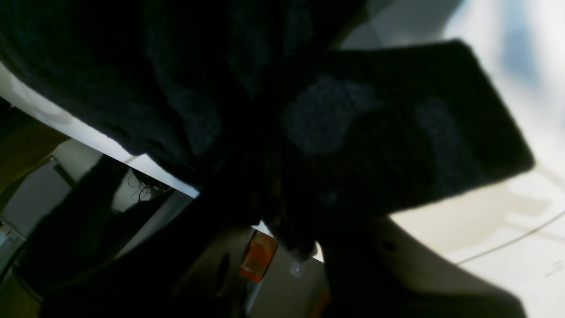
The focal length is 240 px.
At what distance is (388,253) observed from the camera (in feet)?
0.19

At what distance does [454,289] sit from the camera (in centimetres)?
4.5

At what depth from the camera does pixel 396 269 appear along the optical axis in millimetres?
51

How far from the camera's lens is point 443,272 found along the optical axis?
0.165 ft

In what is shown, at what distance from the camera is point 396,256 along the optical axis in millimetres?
55

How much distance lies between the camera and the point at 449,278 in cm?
4.8
